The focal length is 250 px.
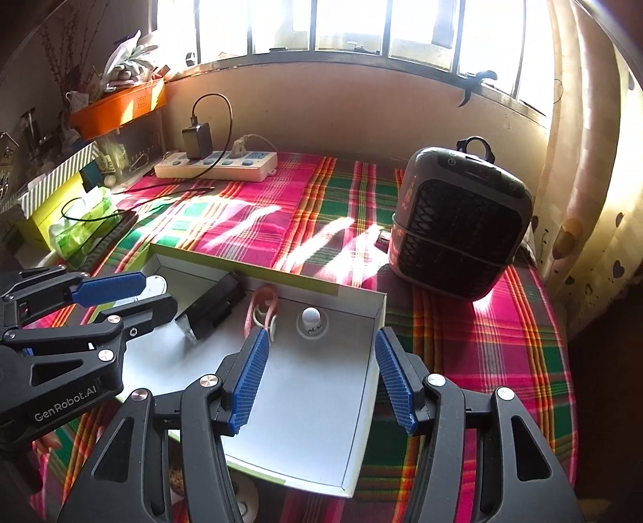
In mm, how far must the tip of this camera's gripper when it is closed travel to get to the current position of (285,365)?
65

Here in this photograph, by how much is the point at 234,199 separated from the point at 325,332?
24.2cm

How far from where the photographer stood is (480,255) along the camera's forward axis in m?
0.171

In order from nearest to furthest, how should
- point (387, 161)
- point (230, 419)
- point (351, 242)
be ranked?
point (230, 419)
point (351, 242)
point (387, 161)

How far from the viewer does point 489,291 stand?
192 mm

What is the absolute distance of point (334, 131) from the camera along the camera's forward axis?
0.441 metres

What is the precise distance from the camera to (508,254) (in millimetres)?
159

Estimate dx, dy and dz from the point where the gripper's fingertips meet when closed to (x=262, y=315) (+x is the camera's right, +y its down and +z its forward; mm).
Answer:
(-47, 0, 60)

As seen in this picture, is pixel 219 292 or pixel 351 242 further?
pixel 351 242

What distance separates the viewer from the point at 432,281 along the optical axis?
8.32 inches

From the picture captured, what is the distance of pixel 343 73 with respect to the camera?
356mm

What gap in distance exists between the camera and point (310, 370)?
174mm

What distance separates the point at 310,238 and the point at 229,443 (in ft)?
0.721

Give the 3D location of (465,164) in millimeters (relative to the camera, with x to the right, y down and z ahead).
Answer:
(107, -77, 147)

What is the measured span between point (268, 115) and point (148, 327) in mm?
491

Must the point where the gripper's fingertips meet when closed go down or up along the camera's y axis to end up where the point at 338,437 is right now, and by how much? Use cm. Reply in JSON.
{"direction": "down", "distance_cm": 7.7}

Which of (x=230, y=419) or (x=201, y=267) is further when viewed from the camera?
(x=201, y=267)

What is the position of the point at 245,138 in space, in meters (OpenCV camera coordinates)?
(-0.134, -0.236, 0.388)

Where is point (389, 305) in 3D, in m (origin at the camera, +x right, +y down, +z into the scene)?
(0.064, 0.033, 0.219)

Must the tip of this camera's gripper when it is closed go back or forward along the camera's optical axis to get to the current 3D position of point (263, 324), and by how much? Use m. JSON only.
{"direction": "forward", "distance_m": 0.055}

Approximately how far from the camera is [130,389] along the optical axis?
0.471 ft

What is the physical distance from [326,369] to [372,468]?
8.4cm

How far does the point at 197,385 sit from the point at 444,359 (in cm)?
18.8

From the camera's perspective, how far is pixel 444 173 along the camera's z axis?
0.153 meters

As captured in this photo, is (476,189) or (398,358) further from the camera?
(476,189)

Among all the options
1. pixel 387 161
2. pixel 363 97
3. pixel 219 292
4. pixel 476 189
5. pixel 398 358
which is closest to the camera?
pixel 398 358

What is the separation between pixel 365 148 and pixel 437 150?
1.086ft
